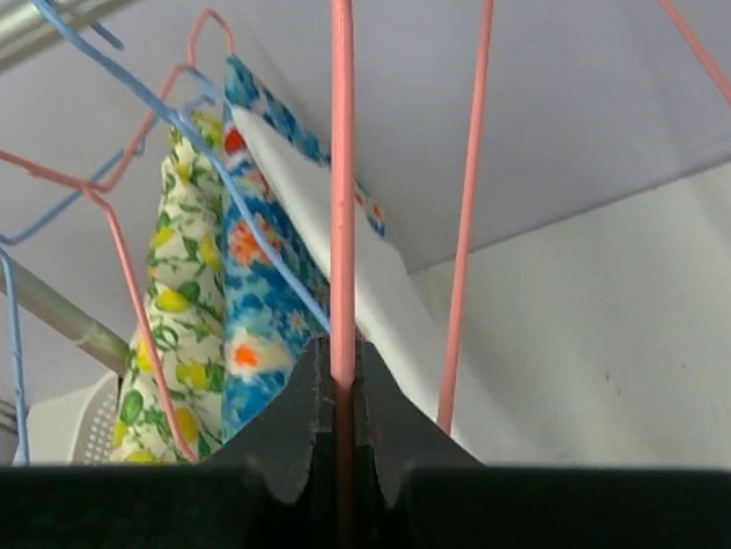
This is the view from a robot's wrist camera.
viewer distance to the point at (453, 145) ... 64.1 cm
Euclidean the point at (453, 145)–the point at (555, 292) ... 19.3 cm
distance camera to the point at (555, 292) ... 68.4 cm
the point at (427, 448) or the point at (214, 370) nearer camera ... The point at (427, 448)
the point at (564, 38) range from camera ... 55.2 cm
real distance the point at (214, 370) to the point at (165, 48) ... 29.4 cm
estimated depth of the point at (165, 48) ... 53.6 cm
